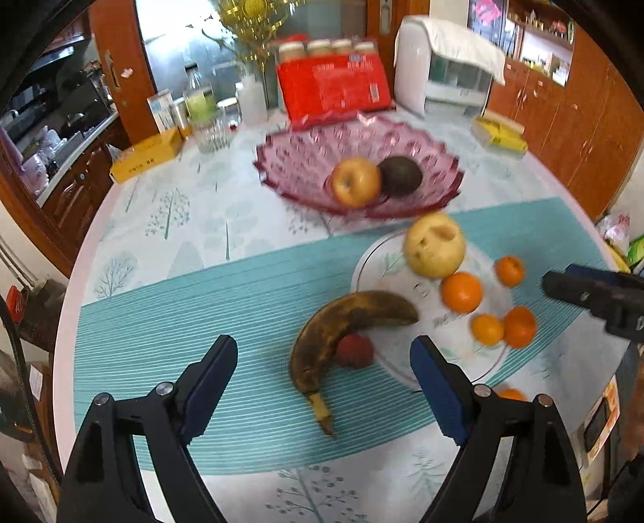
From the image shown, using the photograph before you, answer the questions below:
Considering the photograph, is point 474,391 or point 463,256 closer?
point 474,391

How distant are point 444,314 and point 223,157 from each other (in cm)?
46.2

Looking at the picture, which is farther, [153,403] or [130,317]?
[130,317]

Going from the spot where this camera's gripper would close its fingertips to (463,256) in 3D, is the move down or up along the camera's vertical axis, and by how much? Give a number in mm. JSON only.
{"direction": "up", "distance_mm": 51}

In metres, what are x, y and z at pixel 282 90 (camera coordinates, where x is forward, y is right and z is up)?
(0.404, -0.077, 0.374)

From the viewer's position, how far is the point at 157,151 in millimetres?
420

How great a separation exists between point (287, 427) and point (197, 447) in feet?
0.310

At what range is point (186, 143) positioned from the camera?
49.0cm

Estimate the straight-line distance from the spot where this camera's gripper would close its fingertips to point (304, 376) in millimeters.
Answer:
78

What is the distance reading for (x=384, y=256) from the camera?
27.9 cm

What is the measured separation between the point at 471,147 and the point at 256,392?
619 mm

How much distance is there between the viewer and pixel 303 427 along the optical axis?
18.4 centimetres

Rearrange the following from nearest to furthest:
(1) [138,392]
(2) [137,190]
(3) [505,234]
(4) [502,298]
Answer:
(1) [138,392] → (4) [502,298] → (3) [505,234] → (2) [137,190]

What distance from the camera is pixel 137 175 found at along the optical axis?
43.6 cm

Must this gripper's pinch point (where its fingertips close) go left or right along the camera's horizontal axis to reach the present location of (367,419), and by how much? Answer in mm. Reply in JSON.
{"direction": "right", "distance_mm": 41}

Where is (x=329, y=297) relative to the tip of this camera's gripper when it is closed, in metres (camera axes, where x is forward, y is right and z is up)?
(0.122, 0.009, 0.010)

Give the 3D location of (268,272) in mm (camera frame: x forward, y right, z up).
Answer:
(272, -58, 0)

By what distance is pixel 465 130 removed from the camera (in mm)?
499

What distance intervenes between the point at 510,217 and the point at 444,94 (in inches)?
14.30

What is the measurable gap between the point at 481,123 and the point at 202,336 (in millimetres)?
709

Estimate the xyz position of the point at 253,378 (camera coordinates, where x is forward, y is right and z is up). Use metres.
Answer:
(0.210, -0.062, -0.098)

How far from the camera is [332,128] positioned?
0.370m

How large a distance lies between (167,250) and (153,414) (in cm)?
30.2

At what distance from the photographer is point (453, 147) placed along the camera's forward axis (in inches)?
17.10

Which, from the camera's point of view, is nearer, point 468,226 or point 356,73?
point 468,226

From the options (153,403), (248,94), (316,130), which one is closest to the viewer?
(153,403)

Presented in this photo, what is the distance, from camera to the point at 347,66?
0.405 metres
